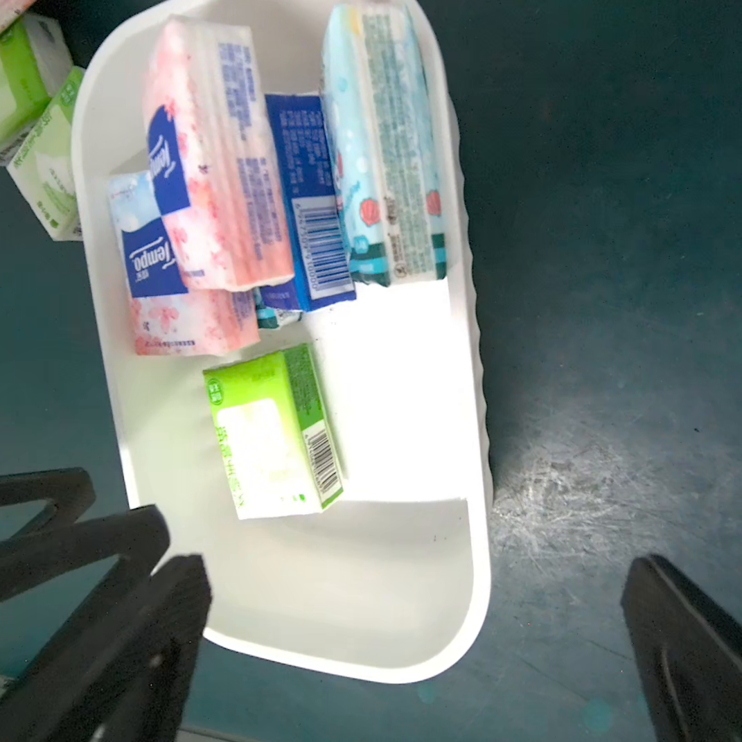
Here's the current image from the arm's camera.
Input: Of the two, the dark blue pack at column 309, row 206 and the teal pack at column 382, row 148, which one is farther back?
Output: The dark blue pack.
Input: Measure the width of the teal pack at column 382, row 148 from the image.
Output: 0.032 m.
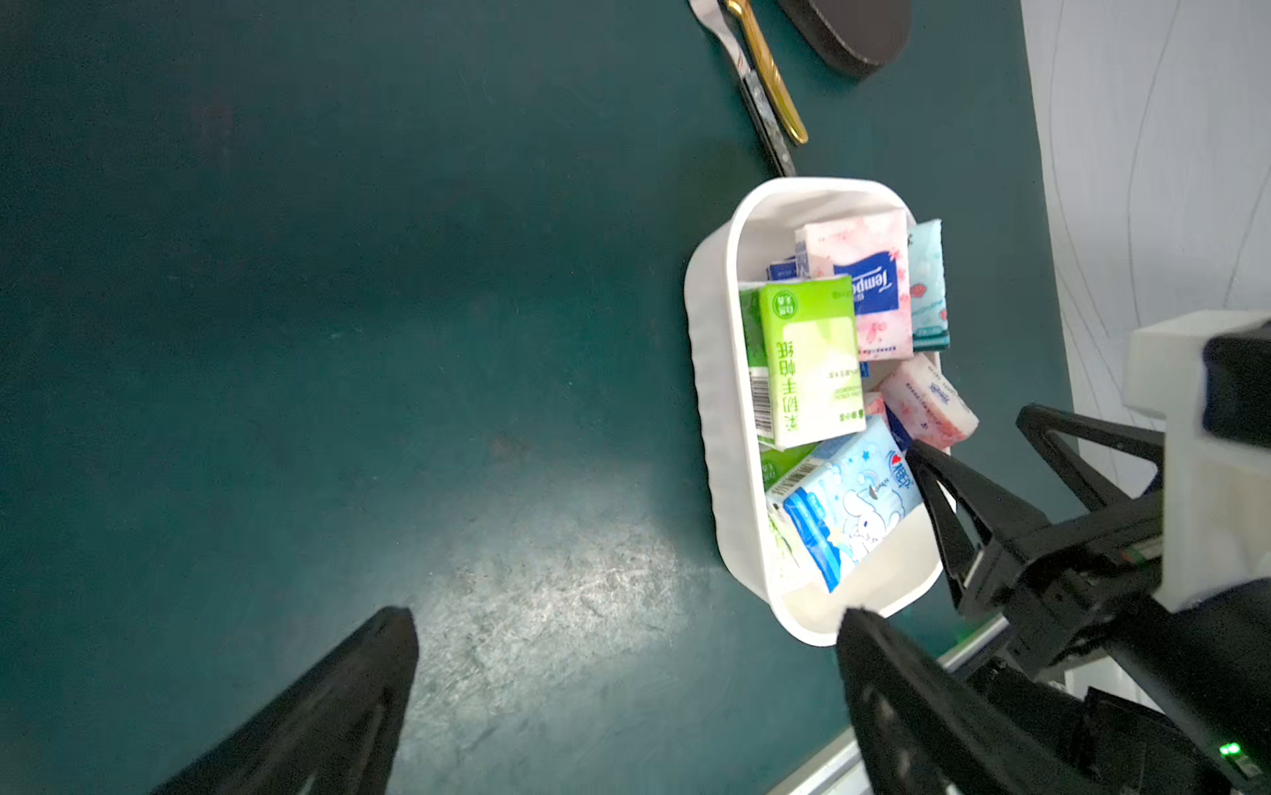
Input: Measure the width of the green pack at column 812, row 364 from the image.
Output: 0.051 m.
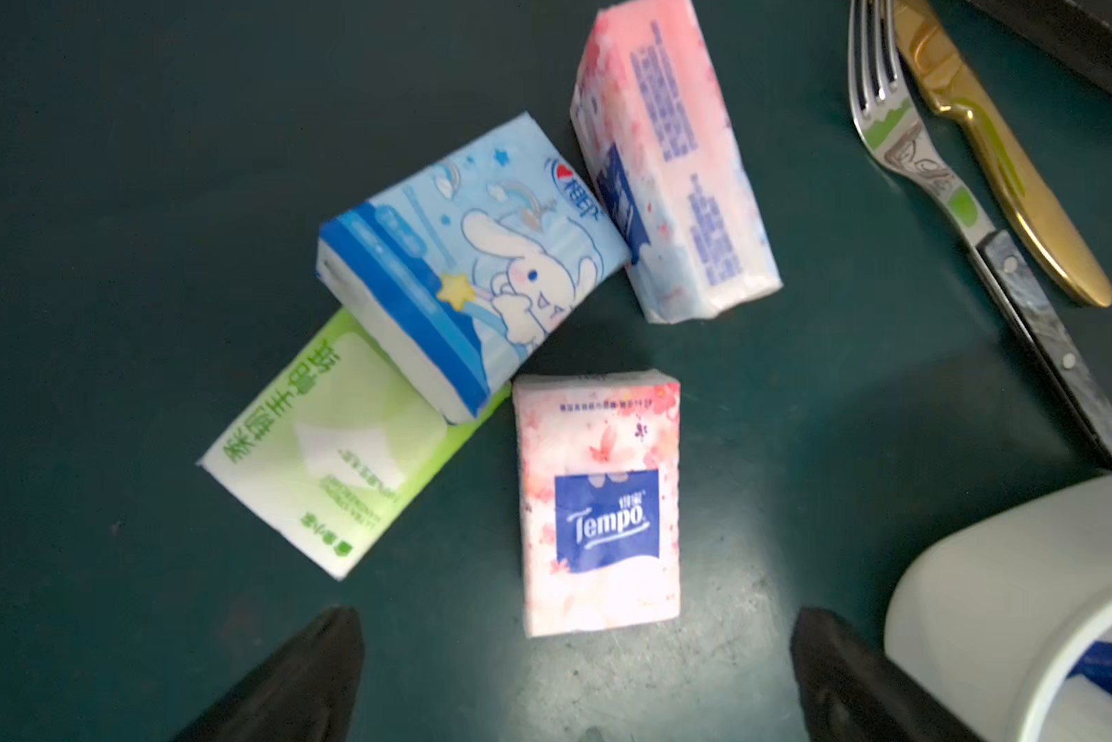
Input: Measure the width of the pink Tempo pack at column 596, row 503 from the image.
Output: 0.043 m.
